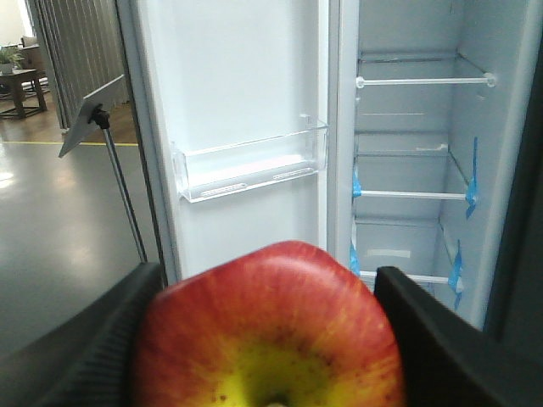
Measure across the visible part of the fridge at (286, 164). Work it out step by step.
Real size ≈ 73.4 cm
Endpoints: (144, 164), (515, 164)
Apparent size = 515 - 144 = 371 px
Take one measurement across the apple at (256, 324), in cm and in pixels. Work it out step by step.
Real size ≈ 5.4 cm
Endpoints: (142, 324), (389, 324)
Apparent size = 389 - 142 = 247 px
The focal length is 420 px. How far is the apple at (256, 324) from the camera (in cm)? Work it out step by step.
Distance from the camera = focal length * real size / apparent size = 420 * 5.4 / 247 = 9.2 cm
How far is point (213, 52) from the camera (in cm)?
68.3
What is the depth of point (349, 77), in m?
0.843
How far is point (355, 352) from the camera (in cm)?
8.6
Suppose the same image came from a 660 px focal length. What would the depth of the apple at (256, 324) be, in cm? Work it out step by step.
Distance from the camera = focal length * real size / apparent size = 660 * 5.4 / 247 = 14.4 cm
